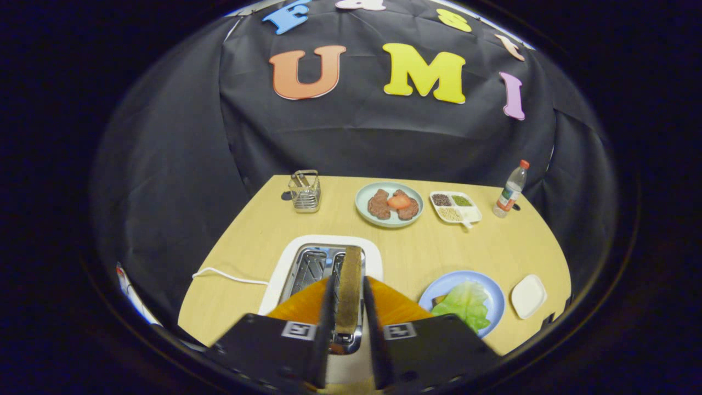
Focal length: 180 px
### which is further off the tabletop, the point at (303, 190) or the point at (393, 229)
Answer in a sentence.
The point at (303, 190) is higher.

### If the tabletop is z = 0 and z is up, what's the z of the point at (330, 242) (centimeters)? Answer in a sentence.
It's 17.2 centimetres up.

